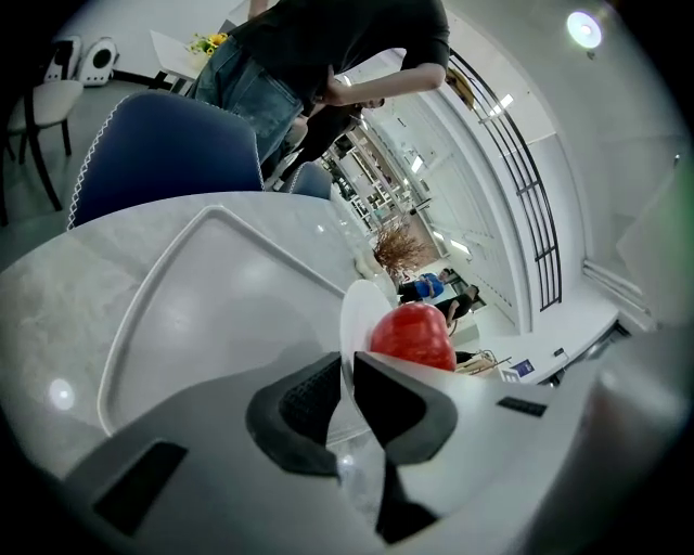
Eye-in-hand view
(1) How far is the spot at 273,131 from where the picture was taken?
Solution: around 37.4 centimetres
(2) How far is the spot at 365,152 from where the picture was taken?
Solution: around 200.9 centimetres
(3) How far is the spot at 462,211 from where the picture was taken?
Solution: around 302.5 centimetres
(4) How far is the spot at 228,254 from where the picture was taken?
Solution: around 18.1 centimetres
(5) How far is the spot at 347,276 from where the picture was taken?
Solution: around 49.0 centimetres
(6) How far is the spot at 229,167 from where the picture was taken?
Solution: around 26.2 centimetres
